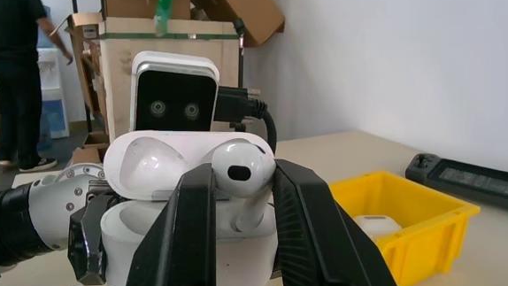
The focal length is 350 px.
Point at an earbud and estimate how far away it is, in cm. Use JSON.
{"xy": [242, 170], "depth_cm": 9.4}
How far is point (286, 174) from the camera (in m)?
0.086
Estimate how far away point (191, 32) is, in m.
1.073
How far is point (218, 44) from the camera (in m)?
1.115
